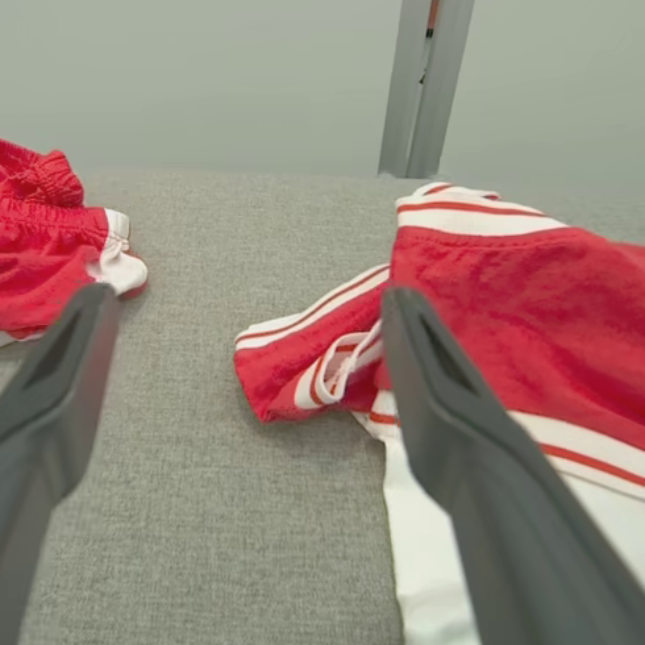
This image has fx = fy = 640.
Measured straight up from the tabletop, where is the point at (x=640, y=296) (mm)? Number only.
55

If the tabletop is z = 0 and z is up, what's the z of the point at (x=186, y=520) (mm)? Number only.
0

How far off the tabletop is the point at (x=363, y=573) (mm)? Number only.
0

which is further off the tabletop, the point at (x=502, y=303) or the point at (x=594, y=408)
point at (x=502, y=303)

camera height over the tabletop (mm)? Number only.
197

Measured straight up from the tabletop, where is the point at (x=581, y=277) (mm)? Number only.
60

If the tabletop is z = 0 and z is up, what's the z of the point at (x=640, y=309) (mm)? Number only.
51

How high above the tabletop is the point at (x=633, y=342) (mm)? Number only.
40

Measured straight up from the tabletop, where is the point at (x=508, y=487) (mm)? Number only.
138

